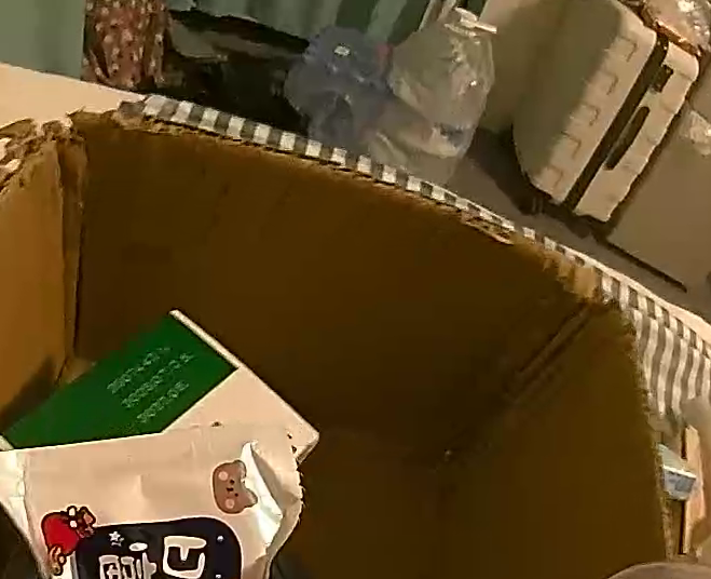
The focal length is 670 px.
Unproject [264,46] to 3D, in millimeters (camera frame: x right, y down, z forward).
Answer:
(-226, -713, 1850)

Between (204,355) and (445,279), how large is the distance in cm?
9.2

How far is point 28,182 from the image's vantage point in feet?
0.584

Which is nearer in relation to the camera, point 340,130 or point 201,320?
point 201,320

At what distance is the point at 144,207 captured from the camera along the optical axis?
0.221 m

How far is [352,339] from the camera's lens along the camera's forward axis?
26.7cm

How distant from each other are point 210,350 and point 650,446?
156 mm

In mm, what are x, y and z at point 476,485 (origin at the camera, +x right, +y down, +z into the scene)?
(58, 85, 290)

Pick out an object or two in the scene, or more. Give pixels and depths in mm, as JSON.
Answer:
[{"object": "open cardboard box", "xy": [320, 225], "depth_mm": 229}]

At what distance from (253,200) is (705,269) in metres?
1.937

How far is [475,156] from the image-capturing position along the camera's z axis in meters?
1.855

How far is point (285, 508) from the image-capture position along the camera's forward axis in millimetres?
114

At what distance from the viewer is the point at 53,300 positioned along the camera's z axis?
0.739 ft

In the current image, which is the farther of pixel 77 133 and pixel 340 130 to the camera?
pixel 340 130

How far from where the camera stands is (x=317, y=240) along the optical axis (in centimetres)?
23.3

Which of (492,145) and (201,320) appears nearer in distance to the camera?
(201,320)

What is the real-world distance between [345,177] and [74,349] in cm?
14.3

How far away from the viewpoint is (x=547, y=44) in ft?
5.846
